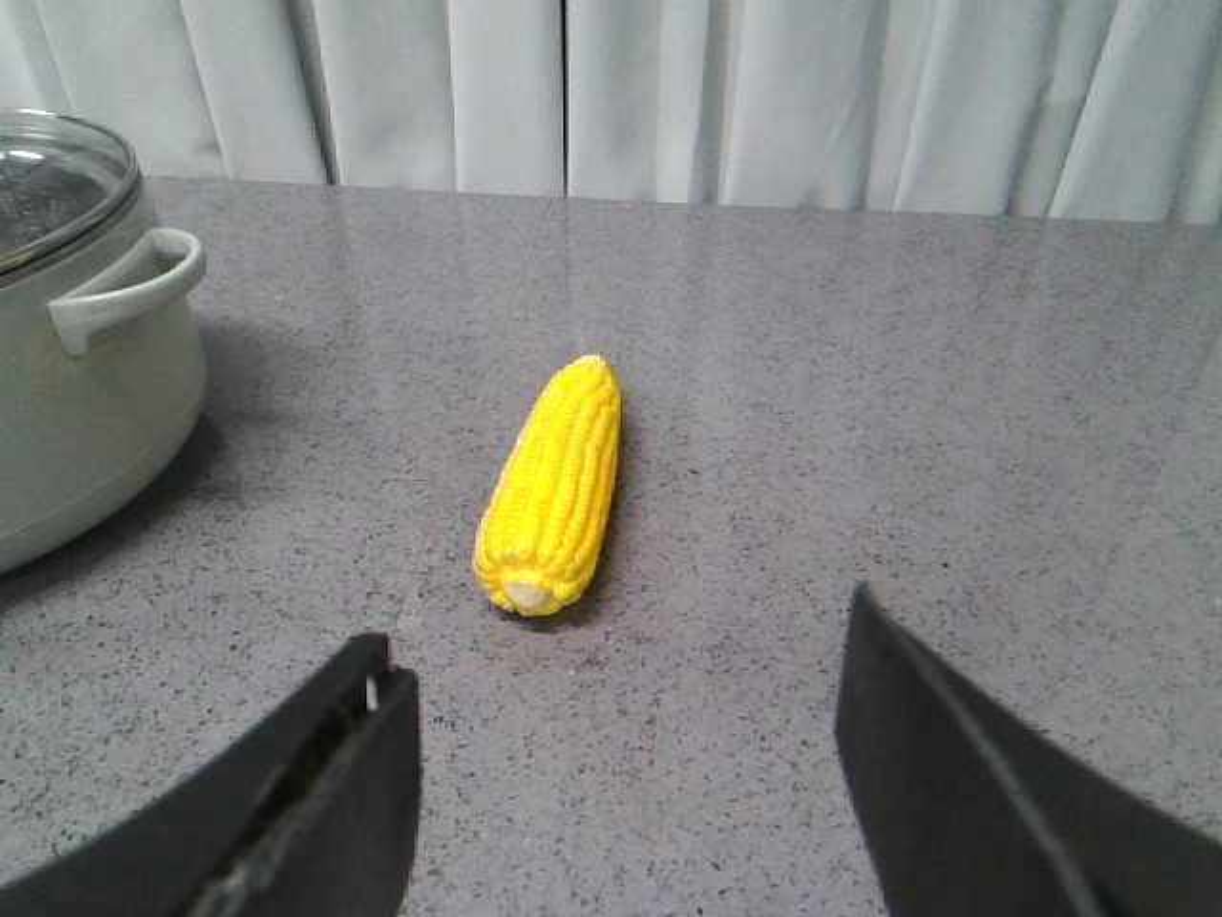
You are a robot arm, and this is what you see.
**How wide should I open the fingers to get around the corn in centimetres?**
4.9 cm

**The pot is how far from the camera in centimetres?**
38.2 cm

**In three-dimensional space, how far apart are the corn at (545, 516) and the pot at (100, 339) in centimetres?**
19.3 cm

